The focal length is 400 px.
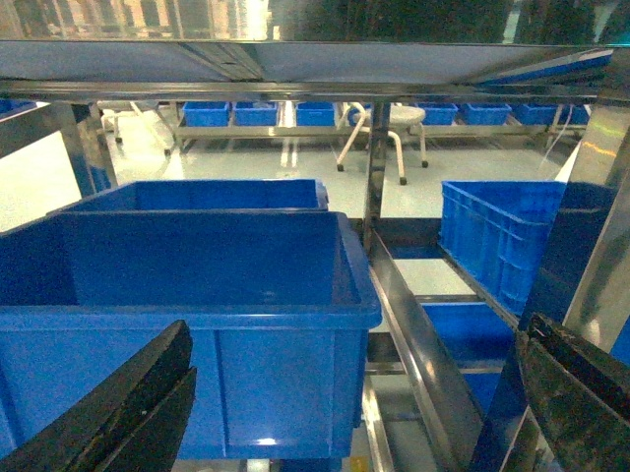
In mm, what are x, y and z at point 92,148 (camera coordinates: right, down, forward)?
(-518, -217, 883)

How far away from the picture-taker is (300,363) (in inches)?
13.50

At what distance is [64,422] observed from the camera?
0.222ft

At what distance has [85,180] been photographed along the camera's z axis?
36.82 inches

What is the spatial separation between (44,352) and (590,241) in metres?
0.41

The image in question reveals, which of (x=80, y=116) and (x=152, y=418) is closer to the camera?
(x=152, y=418)

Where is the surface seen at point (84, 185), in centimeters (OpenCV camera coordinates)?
(-57.4, -14.5, 94.7)

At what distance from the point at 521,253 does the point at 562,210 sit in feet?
1.47

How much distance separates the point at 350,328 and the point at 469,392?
0.626 feet

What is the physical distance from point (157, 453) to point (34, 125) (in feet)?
3.08

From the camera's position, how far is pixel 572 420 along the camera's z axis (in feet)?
0.27

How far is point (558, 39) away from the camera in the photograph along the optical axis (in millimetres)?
158

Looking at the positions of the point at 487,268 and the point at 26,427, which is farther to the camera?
the point at 487,268

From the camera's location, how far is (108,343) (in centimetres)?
33.0

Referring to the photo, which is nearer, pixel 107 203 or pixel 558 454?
pixel 558 454

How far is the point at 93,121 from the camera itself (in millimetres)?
877

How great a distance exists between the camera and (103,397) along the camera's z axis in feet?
0.24
